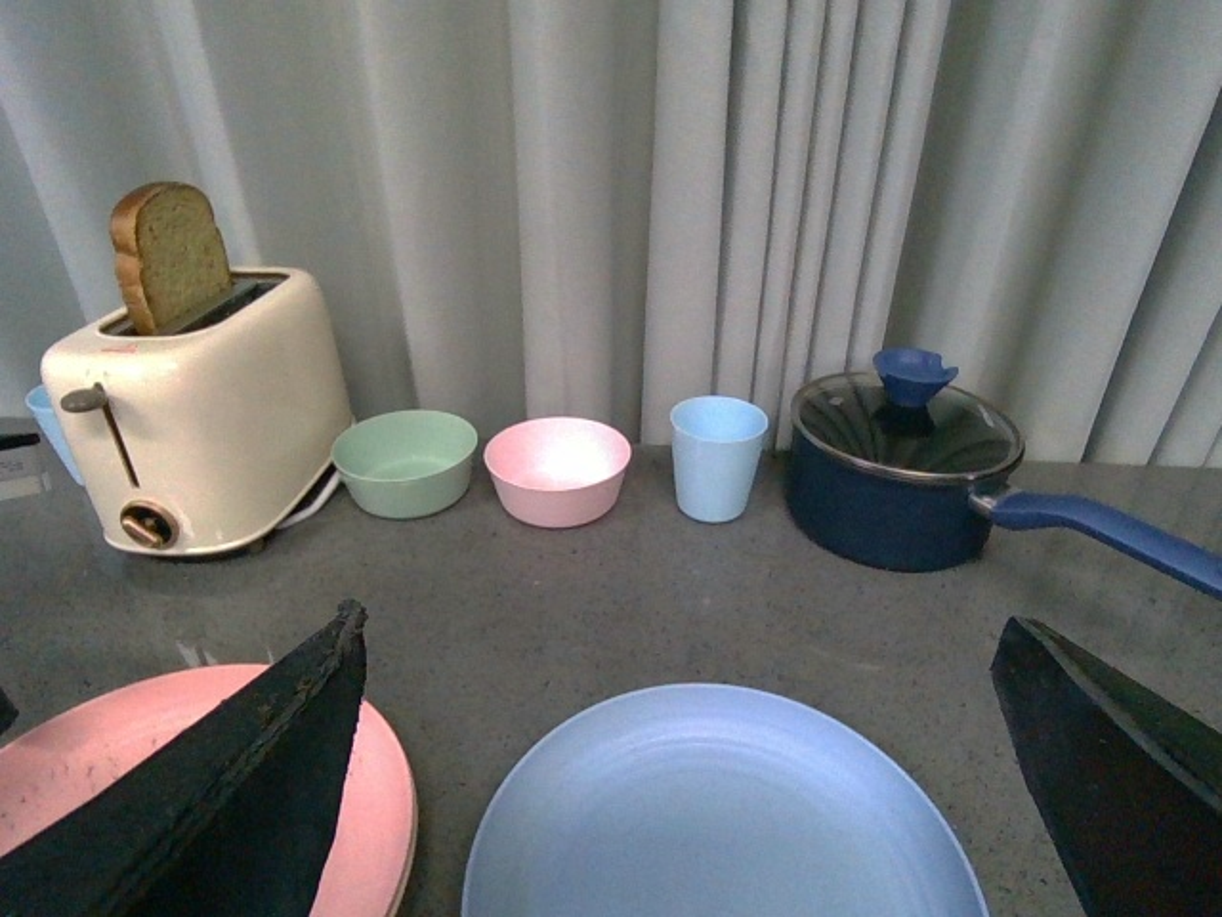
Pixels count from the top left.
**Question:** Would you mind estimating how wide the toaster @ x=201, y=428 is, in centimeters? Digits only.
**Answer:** 21.6

